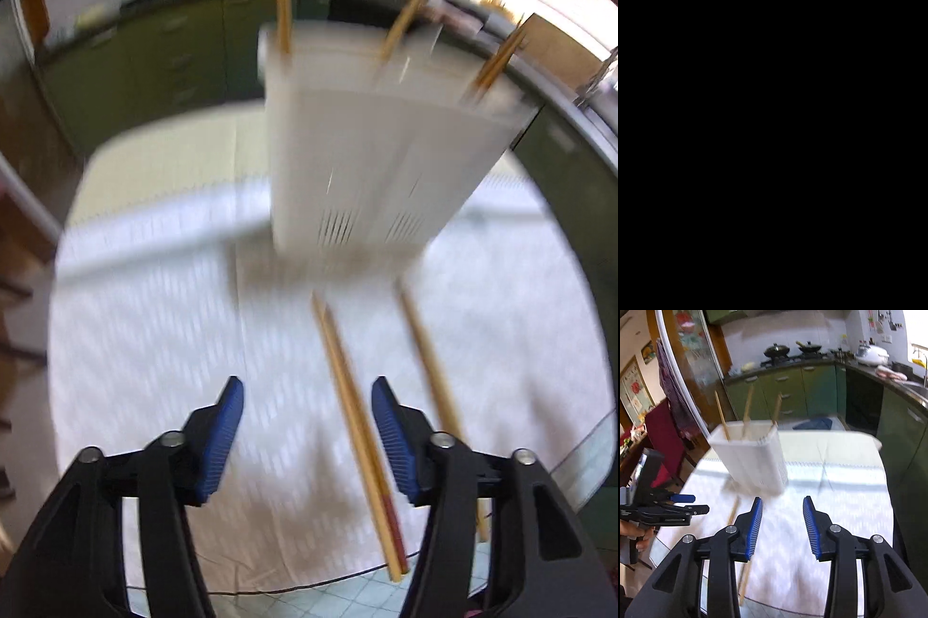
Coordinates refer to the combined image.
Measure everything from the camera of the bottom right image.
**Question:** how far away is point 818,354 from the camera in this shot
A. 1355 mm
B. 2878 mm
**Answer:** A.

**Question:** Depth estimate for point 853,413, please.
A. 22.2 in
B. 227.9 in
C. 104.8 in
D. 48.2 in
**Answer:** D.

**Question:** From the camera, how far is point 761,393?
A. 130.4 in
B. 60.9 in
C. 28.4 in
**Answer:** B.

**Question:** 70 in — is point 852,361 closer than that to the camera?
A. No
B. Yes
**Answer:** B.

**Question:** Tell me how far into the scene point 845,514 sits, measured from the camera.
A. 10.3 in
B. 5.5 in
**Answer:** A.

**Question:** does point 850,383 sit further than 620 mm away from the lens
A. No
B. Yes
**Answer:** B.

